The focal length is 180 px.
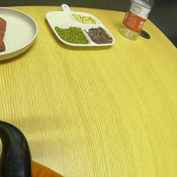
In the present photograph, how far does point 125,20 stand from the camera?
0.488 metres

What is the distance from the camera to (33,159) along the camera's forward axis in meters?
0.230

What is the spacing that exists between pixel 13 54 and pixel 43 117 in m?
0.147

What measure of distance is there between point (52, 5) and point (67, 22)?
135mm

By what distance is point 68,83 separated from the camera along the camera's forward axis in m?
0.336

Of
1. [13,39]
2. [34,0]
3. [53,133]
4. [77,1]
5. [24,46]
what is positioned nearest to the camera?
[53,133]

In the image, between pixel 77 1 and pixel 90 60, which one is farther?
pixel 77 1

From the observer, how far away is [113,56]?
1.429 ft

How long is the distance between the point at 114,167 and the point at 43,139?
0.133 m

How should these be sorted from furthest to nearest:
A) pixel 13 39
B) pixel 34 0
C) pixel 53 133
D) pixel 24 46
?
pixel 34 0 → pixel 13 39 → pixel 24 46 → pixel 53 133

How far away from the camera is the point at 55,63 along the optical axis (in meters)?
0.359

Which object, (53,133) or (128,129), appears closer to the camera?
(53,133)

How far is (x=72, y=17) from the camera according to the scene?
0.473 m

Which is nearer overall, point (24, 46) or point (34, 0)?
point (24, 46)

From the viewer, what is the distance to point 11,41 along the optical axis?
1.163ft

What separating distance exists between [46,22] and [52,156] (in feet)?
1.241

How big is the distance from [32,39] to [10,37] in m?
0.070

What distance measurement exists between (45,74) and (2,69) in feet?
0.281

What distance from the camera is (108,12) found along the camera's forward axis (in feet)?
1.972

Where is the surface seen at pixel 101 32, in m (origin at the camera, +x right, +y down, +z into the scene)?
(0.049, -0.164, 0.469)

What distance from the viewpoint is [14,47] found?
344 mm

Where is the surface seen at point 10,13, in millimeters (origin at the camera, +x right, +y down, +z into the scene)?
(-183, -227, 401)

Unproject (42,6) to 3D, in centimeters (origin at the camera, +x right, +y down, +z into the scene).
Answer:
(-11.8, -29.5, 50.5)
